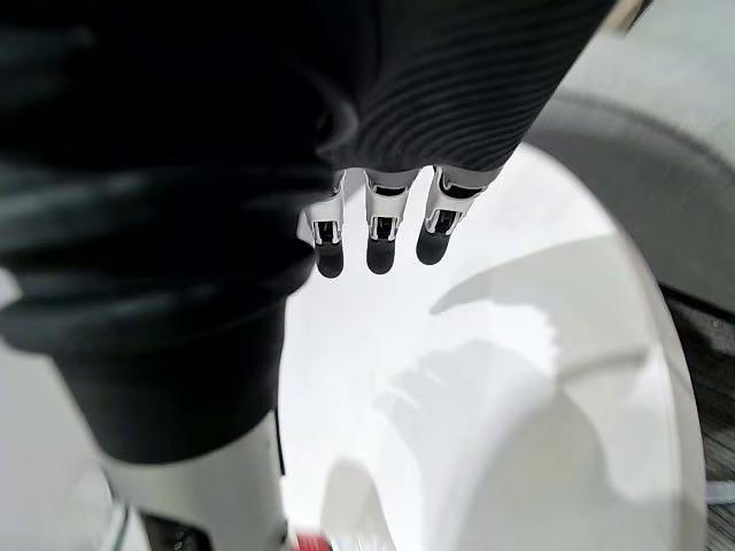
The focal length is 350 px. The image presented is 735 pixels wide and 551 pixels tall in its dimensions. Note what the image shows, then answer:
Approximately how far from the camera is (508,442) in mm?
198

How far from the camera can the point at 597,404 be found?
0.169 metres

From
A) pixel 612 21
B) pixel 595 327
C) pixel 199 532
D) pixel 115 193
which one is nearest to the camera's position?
pixel 115 193

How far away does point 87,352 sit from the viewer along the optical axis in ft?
0.166

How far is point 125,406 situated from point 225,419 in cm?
1.6

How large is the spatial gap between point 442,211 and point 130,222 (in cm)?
10.6

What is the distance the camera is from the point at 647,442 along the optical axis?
0.145 meters

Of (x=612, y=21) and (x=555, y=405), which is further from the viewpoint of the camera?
(x=612, y=21)

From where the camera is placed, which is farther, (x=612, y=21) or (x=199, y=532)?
(x=612, y=21)

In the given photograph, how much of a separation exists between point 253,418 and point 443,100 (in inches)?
2.63

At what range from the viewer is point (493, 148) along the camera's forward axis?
7.5 centimetres

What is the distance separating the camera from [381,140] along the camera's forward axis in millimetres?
70

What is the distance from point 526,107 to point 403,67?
27 mm

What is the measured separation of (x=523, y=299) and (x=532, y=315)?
0.038 feet

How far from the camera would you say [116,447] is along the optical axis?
0.060 m

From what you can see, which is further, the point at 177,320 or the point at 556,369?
the point at 556,369

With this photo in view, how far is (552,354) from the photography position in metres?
0.196

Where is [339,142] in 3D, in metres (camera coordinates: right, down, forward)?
(-0.003, -0.027, 0.064)

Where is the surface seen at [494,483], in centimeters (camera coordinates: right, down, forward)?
(7.7, 10.9, 19.4)

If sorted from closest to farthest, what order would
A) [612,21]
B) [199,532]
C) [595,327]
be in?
[199,532], [595,327], [612,21]

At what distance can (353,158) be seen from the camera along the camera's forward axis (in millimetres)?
76

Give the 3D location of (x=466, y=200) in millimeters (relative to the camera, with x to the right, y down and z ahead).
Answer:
(37, -30, 116)

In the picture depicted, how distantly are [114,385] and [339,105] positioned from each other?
5.6 centimetres
